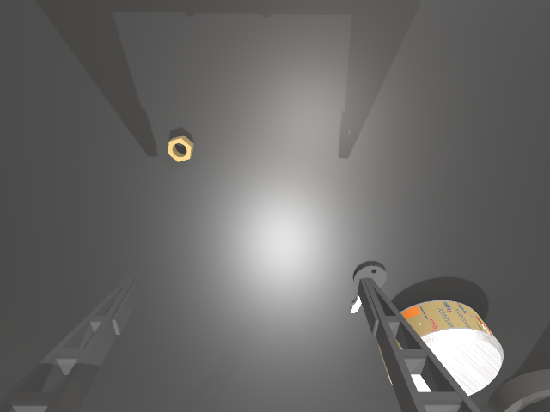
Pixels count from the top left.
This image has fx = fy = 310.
> What's the distance to the can at (455, 342) from the camera position?
21.9cm
> how much farther is the key at (368, 273) compared to point (433, 170)
3.4cm
> the depth at the nut at (178, 154)?
18.6cm
> What distance is point (442, 85) from the camera at?
17.3cm
> Check whether the distance from the camera to point (261, 12) exceeds 9cm. Write 1 for yes and 0 for no.
1
> How far away does point (107, 258) sit from the point where this was shot?
22.6cm
> point (288, 411) further from lens than point (405, 57)
Write 1 for yes and 0 for no.
1
> Depth reading at point (549, 206)?
20.9cm
